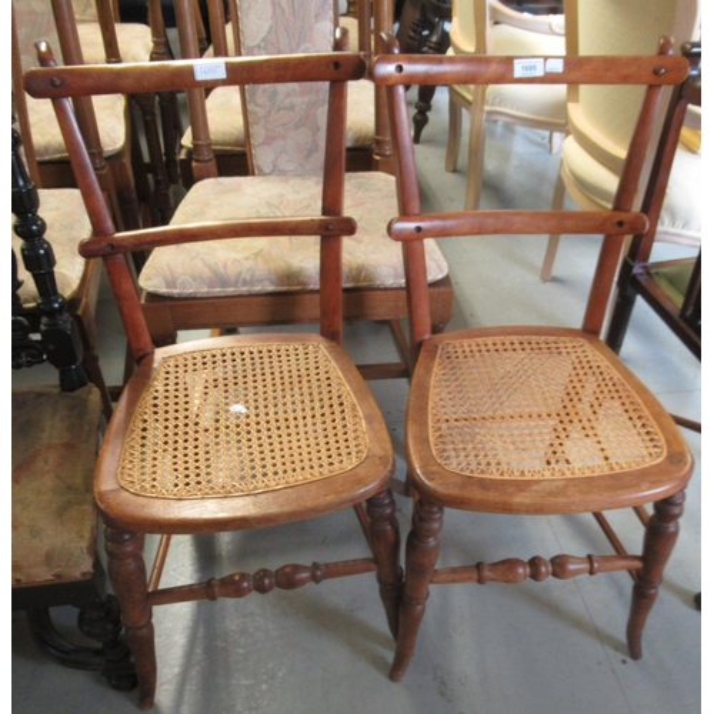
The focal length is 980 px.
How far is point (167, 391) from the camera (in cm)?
128.8
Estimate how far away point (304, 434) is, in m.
1.229
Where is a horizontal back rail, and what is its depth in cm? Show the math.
Pixel: (187, 74)
Edges: (24, 80), (364, 66)
Size in pixels = √((364 - 24)² + (80 - 66)²) = 340 px
Actual size ≈ 43.2 cm
Distance from the camera = focal length × actual size / size in pixels = 980 × 43.2 / 340 = 124.5 cm
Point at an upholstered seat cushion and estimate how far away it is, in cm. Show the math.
Pixel: (282, 252)
Edges: (153, 252), (433, 243)
Size in pixels = √((433 - 153)² + (252 - 243)²) = 280 px
Actual size ≈ 41.6 cm
Distance from the camera = focal length × actual size / size in pixels = 980 × 41.6 / 280 = 145.6 cm
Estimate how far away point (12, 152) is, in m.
1.209
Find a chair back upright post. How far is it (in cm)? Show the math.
Pixel: (654, 212)
Edges: (617, 352), (686, 43)
Size in pixels = √((686 - 617)² + (352 - 43)²) = 317 px
Actual size ≈ 46.1 cm
Distance from the camera = focal length × actual size / size in pixels = 980 × 46.1 / 317 = 142.5 cm
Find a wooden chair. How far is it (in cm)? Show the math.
Pixel: (237, 384)
Edges: (152, 699), (226, 64)
Size in pixels = √((226 - 152)² + (699 - 64)²) = 639 px
Actual size ≈ 81.2 cm
Distance from the camera = focal length × actual size / size in pixels = 980 × 81.2 / 639 = 124.5 cm
